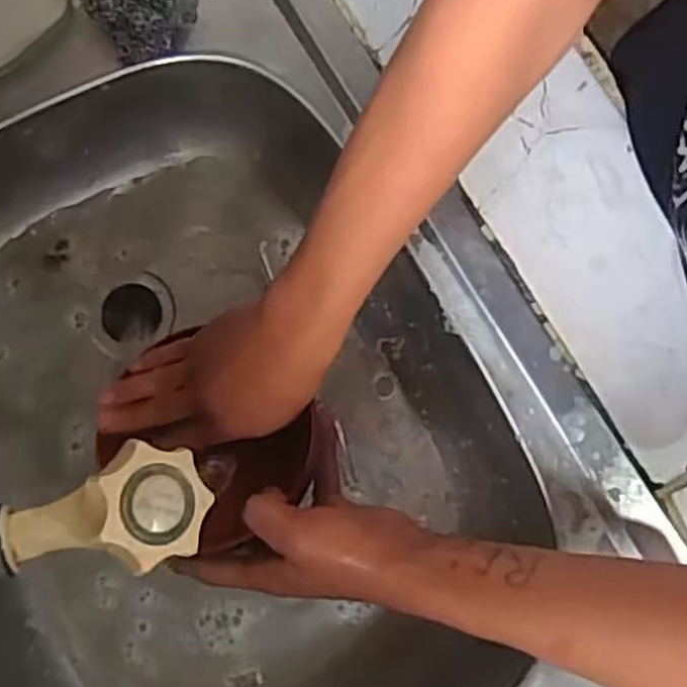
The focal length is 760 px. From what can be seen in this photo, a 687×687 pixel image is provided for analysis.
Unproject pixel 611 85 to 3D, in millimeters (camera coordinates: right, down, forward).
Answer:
(176, -172, 509)

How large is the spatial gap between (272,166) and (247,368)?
0.702 ft

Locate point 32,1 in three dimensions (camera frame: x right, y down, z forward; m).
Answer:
(-0.210, -0.231, 0.474)

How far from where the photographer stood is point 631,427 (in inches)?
19.36

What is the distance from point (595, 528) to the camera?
19.08 inches

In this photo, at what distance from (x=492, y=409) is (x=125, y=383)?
0.239 meters

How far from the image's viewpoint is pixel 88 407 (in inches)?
22.64

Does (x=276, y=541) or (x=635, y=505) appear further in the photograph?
(x=635, y=505)

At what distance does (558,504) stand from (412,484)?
124 millimetres

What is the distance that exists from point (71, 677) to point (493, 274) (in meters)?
0.403

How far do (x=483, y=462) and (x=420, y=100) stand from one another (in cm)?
29.9

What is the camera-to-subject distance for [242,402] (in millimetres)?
458

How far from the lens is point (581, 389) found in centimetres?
49.0

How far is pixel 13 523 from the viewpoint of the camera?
1.137ft

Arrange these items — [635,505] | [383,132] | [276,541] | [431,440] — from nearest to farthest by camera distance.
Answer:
1. [383,132]
2. [276,541]
3. [635,505]
4. [431,440]

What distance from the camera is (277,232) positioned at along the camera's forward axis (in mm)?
596

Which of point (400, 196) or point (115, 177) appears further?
point (115, 177)

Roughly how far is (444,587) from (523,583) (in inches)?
1.56

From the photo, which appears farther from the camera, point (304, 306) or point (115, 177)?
point (115, 177)

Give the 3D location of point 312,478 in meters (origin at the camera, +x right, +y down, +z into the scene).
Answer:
(-0.020, 0.081, 0.485)

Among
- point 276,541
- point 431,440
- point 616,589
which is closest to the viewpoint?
point 616,589

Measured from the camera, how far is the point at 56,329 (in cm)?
58.2

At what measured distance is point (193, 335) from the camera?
0.497 m
